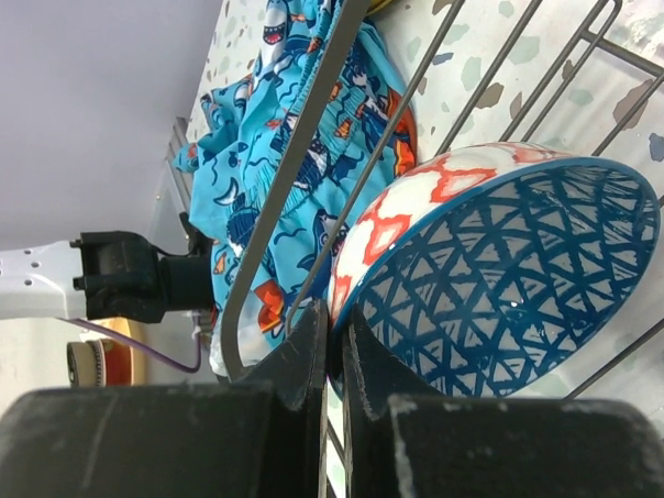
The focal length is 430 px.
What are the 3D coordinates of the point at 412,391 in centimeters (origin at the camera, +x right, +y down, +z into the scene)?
(0.6, 1.1, 3.4)

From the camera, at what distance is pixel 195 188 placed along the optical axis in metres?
0.389

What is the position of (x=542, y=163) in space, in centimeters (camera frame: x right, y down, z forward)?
(5.2, -2.1, 10.6)

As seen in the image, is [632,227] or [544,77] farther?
[544,77]

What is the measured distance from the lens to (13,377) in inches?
76.63

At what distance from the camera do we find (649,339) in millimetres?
174

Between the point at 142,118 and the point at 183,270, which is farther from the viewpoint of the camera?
the point at 142,118

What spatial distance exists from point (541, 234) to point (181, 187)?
22.85 inches

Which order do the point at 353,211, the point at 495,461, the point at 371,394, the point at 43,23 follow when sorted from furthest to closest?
the point at 43,23, the point at 353,211, the point at 371,394, the point at 495,461

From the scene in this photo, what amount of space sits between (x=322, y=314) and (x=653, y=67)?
173mm

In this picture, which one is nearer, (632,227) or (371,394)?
(371,394)

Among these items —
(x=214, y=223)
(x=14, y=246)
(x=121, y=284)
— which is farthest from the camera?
(x=14, y=246)

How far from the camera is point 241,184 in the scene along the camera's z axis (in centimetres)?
38.5

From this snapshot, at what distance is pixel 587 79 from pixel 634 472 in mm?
215

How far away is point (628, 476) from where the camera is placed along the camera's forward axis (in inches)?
1.15

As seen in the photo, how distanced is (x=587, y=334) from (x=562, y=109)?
0.108m

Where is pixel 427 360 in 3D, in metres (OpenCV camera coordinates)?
(0.038, 0.045, 0.173)

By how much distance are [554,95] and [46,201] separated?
72.1cm

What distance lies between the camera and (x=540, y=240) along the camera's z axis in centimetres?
16.2

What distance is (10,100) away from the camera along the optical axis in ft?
1.824

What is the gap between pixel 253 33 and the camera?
47.3 centimetres

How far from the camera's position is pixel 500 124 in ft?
0.762

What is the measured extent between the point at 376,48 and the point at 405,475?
0.295 meters
